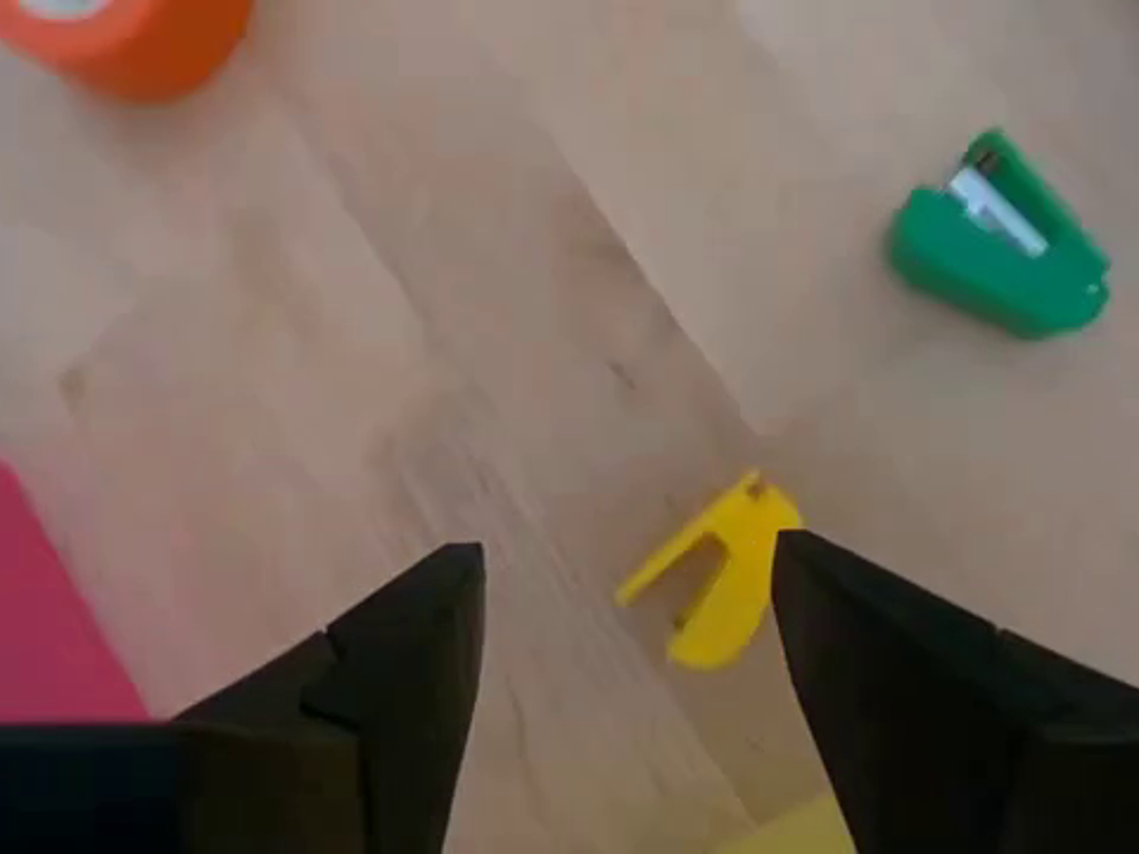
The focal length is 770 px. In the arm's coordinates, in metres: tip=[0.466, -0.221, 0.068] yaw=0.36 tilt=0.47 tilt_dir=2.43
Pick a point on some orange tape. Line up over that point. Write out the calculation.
Orange tape: at (141, 48)
Going straight down, the gripper lands at: (664, 537)
Error right in the image ≈ -0.116 m
Error up in the image ≈ 0.109 m
Image right, in the arm's axes = (cos(yaw), sin(yaw)) = (cos(0.36), sin(0.36)) = (0.936, 0.352)
Image up, in the arm's axes = (-sin(yaw), cos(yaw)) = (-0.352, 0.936)
Move = error right × image right + error up × image up = -0.116 × (0.936, 0.352) + 0.109 × (-0.352, 0.936) = (-0.147, 0.061) m
Goal = tip + move = (0.466, -0.221) + (-0.147, 0.061) = (0.319, -0.160) m
Distance to move = √((-0.147)² + 0.061²) = 0.159 m
Lined up before the move (within 0.02 m)? 0.159 ≥ 0.02, so no
